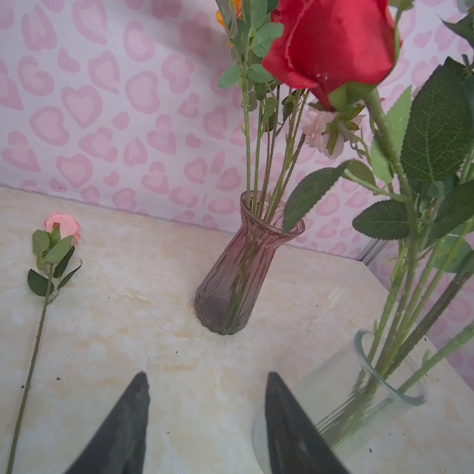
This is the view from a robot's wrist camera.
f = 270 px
Measured from the fingertips, the pink rose seen at (67, 224) is forty-five centimetres away.
The purple vase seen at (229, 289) is located thirty-three centimetres from the end effector's fingertips.
